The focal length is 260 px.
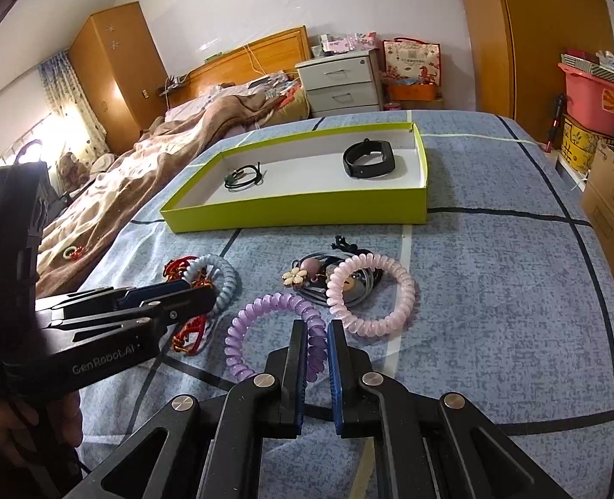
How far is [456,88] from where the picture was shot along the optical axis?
1.28 meters

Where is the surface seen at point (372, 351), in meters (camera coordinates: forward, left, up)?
(0.131, -0.035, -0.055)

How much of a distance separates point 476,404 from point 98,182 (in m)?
1.84

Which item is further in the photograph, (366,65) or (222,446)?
(366,65)

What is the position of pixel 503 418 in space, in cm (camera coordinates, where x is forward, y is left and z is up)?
(8.0, -9.4, -8.0)

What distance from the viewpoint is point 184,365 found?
0.503ft

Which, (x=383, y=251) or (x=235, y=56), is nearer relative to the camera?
(x=383, y=251)

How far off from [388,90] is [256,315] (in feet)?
5.26

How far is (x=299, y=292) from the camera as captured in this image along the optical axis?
0.570 ft

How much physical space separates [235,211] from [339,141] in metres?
0.16

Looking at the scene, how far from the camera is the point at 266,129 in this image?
19.22 inches

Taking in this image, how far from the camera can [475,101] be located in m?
1.27

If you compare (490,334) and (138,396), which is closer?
(490,334)

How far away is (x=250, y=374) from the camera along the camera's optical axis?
11.5cm

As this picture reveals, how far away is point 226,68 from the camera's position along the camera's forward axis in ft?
5.33

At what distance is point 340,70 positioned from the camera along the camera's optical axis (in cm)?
110.9

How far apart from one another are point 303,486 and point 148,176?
942 mm
